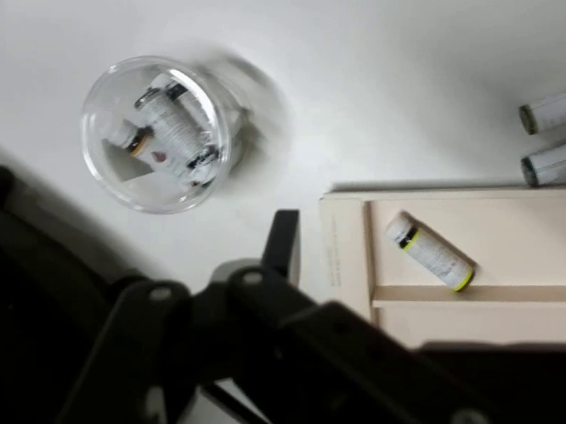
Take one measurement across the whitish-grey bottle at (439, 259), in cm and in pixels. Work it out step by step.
Physical size ≈ 7.9 cm
Edges: (391, 221), (468, 282)
Size in the image = √((468 - 391)² + (282 - 221)²) = 98 px
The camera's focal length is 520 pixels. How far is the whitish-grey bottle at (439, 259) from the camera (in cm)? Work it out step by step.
Distance = focal length · physical size / size in the image = 520 · 7.9 / 98 = 41.9 cm
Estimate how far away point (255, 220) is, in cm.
46.1
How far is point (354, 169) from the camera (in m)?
0.44
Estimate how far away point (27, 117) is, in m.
0.47
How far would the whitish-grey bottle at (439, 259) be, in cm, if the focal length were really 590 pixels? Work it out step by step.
Distance = focal length · physical size / size in the image = 590 · 7.9 / 98 = 47.6 cm
